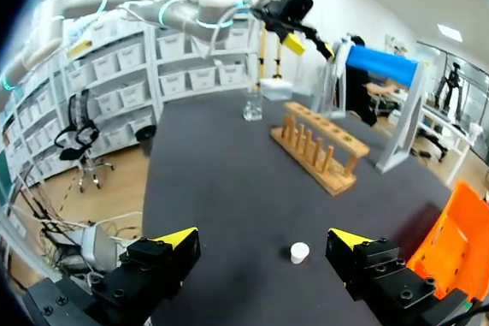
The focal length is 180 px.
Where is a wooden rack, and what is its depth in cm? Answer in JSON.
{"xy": [335, 177], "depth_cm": 32.1}
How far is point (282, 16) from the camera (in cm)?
27.6
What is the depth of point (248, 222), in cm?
25.9
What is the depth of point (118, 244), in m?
0.74
